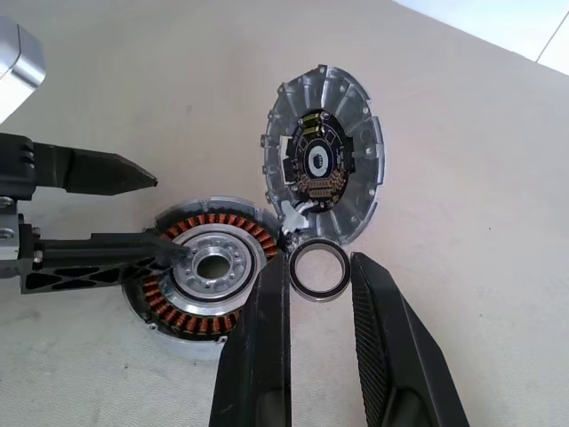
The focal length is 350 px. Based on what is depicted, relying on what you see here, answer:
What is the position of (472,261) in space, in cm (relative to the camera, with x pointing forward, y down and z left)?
(23.2, 3.3, -12.7)

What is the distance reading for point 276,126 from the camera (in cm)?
15.9

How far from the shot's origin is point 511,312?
206 millimetres

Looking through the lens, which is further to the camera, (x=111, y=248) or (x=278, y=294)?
(x=111, y=248)

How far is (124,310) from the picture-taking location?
0.597ft

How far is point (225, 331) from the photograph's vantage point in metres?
0.164

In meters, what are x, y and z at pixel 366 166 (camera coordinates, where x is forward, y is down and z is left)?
(0.129, -0.017, -0.031)

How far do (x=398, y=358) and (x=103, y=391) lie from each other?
144mm

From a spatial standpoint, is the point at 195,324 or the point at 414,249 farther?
the point at 414,249

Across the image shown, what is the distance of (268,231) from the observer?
0.655ft

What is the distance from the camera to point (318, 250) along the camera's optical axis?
4.24 inches

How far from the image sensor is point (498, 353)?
0.611 feet

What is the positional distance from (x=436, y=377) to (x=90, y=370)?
15.7 cm

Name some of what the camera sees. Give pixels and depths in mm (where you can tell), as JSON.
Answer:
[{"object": "lid", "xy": [325, 166], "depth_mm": 147}, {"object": "small dark metal ring", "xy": [320, 270]}, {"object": "motor housing", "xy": [205, 272], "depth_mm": 186}]

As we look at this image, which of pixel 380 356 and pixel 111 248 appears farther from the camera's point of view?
pixel 111 248

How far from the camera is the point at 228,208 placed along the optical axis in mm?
210

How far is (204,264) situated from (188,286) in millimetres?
17
